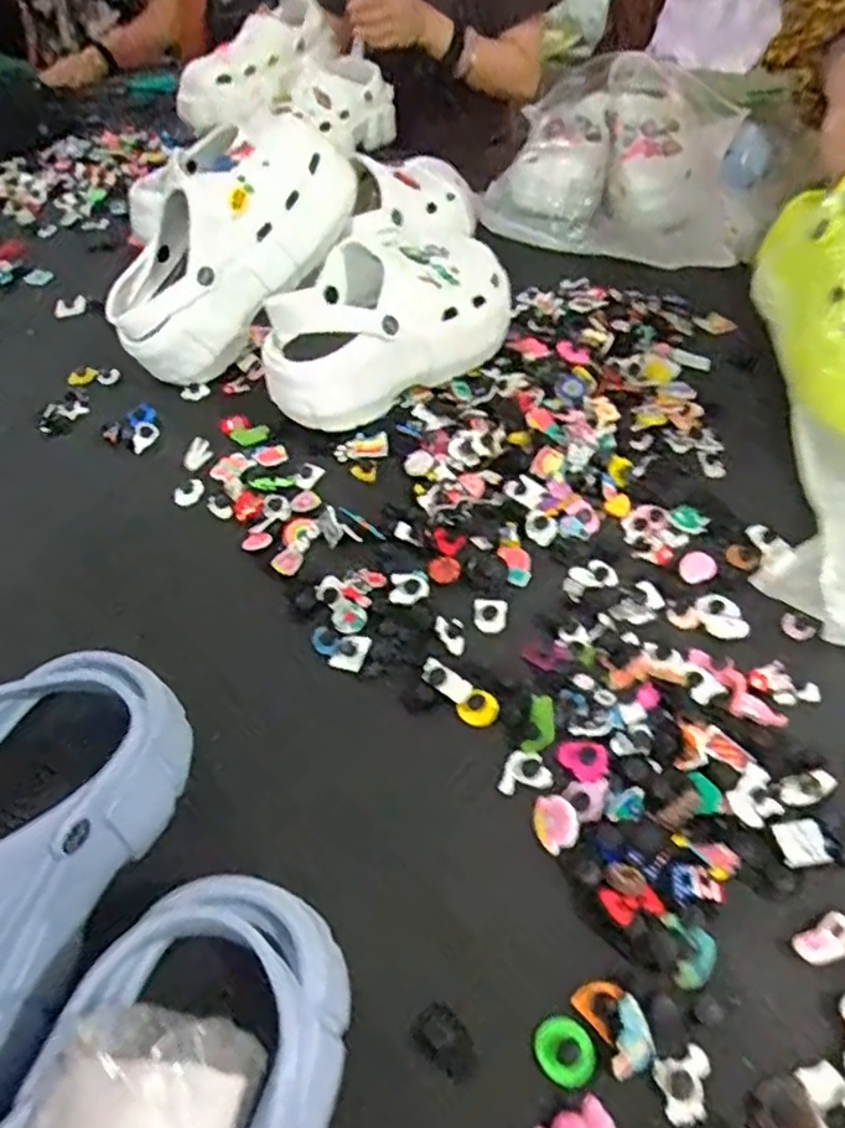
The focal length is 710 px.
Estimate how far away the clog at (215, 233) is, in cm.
63.1
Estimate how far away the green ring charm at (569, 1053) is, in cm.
31.9
